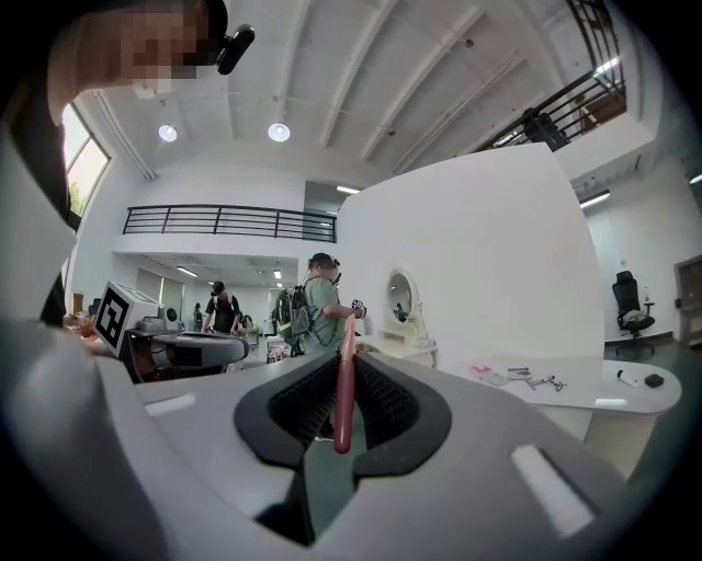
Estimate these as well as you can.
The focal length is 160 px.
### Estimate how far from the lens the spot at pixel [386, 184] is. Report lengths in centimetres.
215.8 cm

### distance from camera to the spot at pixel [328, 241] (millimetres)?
4015 mm

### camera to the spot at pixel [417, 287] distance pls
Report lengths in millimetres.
1624 mm

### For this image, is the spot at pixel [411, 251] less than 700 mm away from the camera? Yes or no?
no

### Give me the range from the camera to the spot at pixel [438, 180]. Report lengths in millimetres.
1358 mm

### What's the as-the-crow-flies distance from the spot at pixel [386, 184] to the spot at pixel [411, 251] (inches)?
44.7 in

